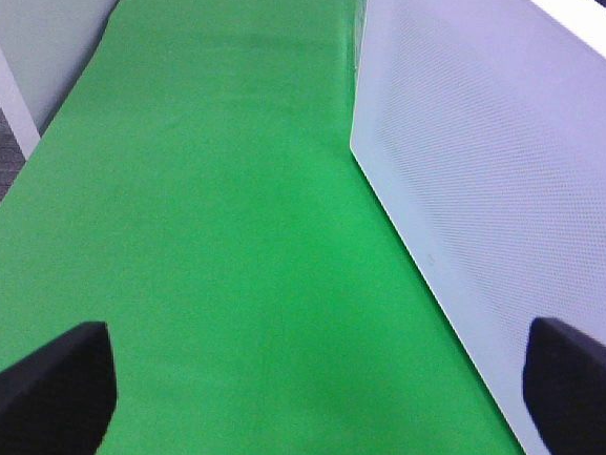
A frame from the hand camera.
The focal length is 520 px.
Check whether the green cloth at (200, 257) sits less than 200 mm away from the jaw tips.
A) No
B) Yes
A
